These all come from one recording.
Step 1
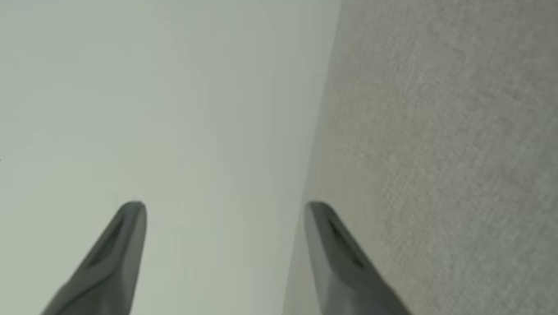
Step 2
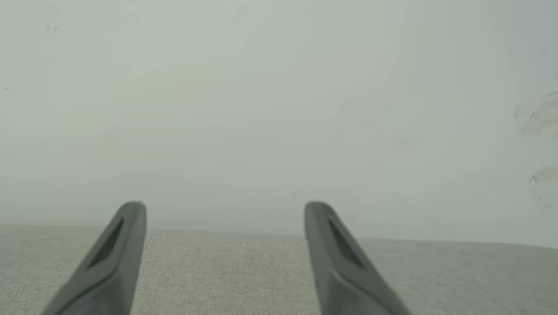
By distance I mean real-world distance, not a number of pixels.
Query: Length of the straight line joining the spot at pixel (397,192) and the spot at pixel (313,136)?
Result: 0.161 meters
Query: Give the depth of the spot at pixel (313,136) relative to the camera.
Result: 0.641 meters
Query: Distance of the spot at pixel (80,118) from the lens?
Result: 0.641 meters
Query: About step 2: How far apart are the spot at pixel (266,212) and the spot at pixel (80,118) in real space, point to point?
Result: 0.352 meters
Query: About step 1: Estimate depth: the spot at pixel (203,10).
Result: 0.569 meters
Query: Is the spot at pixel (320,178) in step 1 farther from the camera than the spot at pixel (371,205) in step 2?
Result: No
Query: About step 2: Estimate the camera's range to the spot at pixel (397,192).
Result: 0.661 meters
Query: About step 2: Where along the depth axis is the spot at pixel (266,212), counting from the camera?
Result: 0.678 meters
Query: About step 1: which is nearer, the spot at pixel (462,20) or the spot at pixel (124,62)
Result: The spot at pixel (462,20)
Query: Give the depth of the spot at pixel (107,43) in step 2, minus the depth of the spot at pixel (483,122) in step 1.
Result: 0.429 meters
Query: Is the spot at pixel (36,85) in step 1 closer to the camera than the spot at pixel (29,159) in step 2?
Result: Yes
